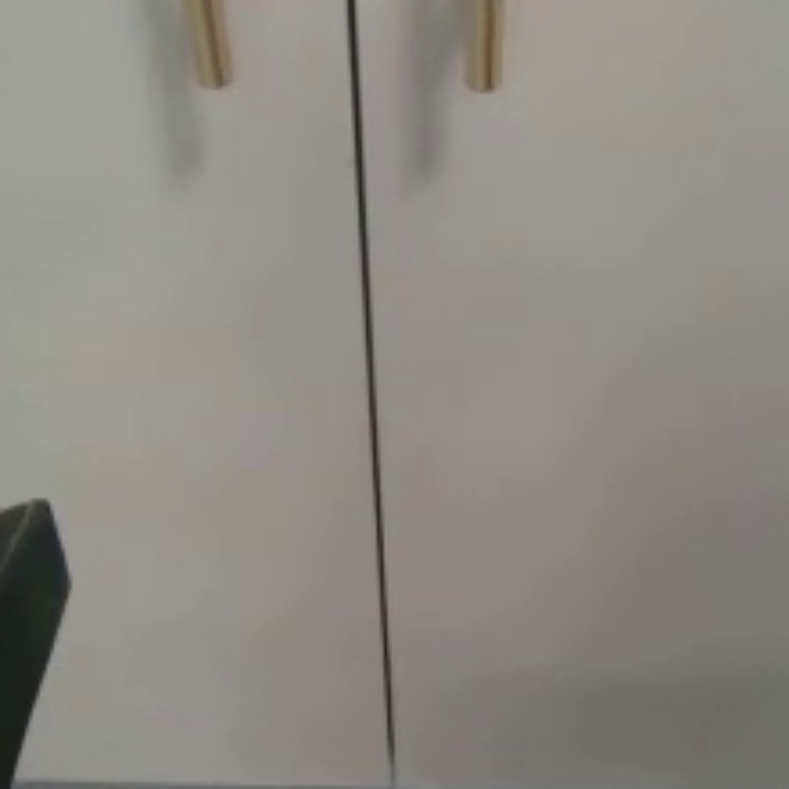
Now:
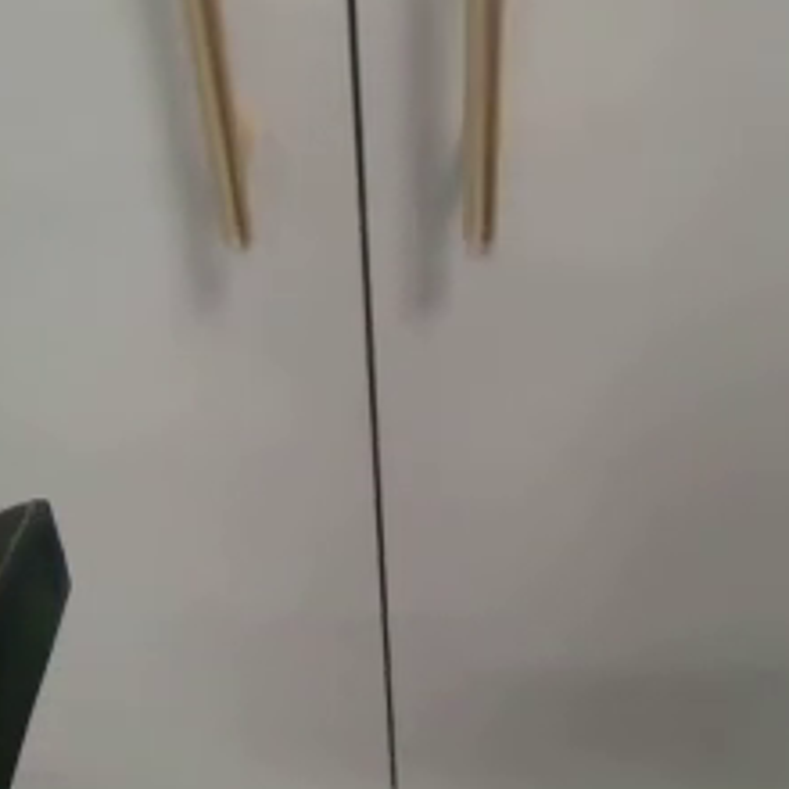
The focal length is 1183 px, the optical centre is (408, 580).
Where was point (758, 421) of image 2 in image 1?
[784, 313]
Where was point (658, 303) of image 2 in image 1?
[675, 171]
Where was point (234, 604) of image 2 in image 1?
[215, 530]
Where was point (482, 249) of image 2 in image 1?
[481, 106]
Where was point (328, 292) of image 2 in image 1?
[310, 159]
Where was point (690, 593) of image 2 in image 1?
[707, 516]
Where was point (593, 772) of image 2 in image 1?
[601, 721]
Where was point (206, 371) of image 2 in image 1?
[178, 255]
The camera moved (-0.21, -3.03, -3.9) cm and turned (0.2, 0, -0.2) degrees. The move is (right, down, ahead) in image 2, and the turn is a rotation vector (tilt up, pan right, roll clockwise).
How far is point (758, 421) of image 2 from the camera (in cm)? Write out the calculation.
Match in image 1: (784, 313)
Lens distortion: small
With the camera's turn undone = (784, 313) rotated by (-0.2, 0, 0.2) degrees = (785, 319)
Parallax in y = 319 - 421 = -102 px
Pixels from centre = 319 - 580 = -261 px
Depth = (focal length × move down - pixels from centre × move ahead) / parallax = (1183 × (-3.03) - (-261) × (-3.9)) / (-102) = (-3584.49 - 1017.9) / (-102) = -4602.39 / (-102) = 45.1 cm
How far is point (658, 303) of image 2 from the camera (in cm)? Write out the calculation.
Match in image 1: (675, 171)
Lens distortion: small
With the camera's turn undone = (675, 171) rotated by (-0.2, 0, 0.2) degrees = (676, 177)
Parallax in y = 177 - 303 = -126 px
Pixels from centre = 177 - 580 = -403 px
Depth = (focal length × move down - pixels from centre × move ahead) / parallax = (1183 × (-3.03) - (-403) × (-3.9)) / (-126) = (-3584.49 - 1571.7) / (-126) = -5156.19 / (-126) = 40.9 cm
